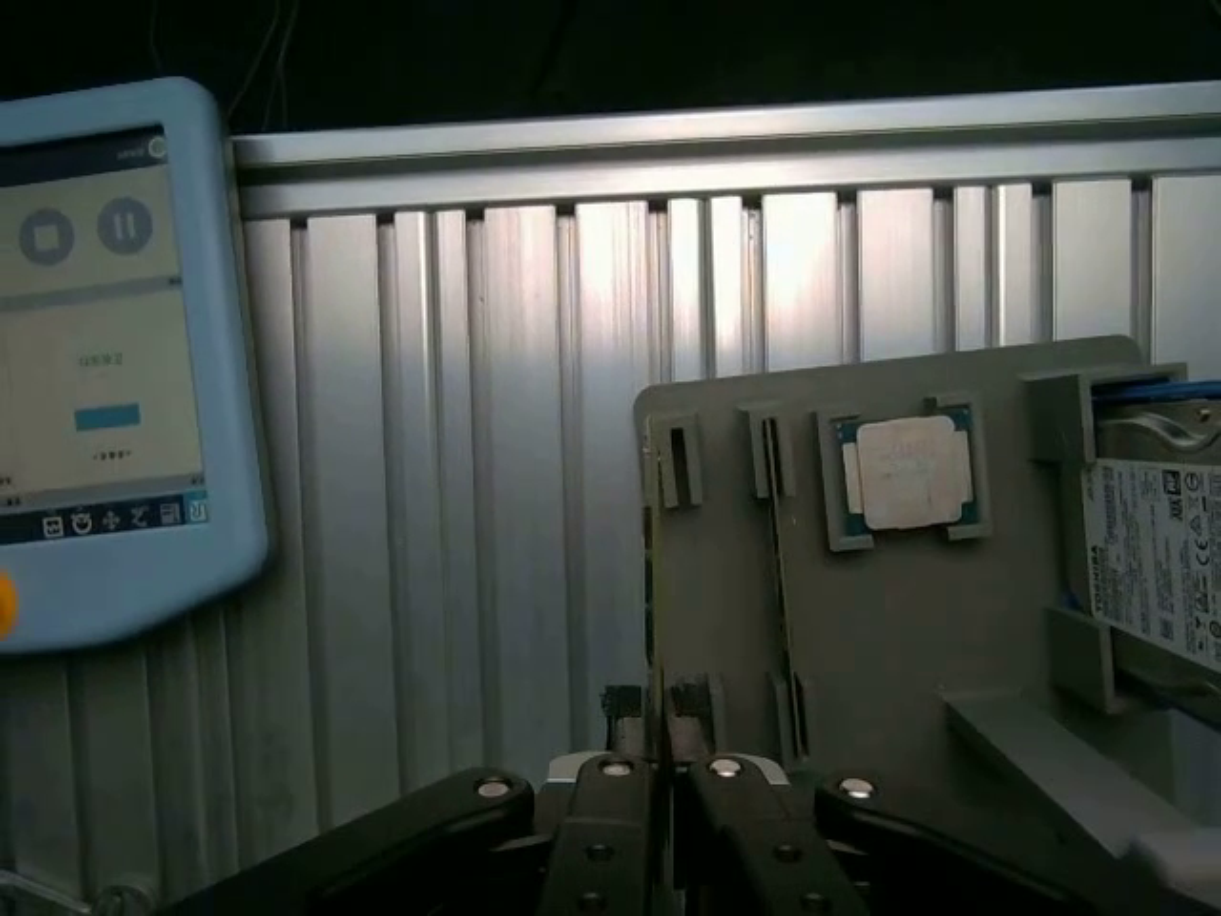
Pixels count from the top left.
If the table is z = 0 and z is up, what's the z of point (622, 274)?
0 millimetres

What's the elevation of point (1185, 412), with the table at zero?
81 millimetres

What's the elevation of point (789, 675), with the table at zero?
20 millimetres

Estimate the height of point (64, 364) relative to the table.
30 millimetres

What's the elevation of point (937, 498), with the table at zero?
20 millimetres

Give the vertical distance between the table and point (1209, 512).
96 millimetres

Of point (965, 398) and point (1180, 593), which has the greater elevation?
point (1180, 593)

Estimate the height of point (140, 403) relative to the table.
31 millimetres

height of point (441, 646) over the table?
0 millimetres

